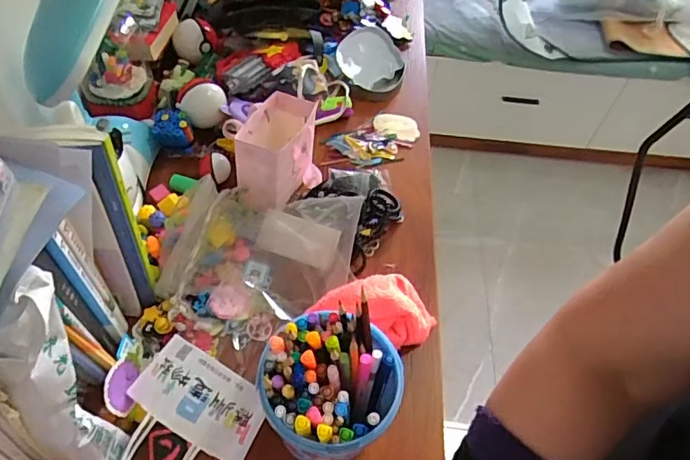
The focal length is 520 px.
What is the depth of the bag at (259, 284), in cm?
65.1
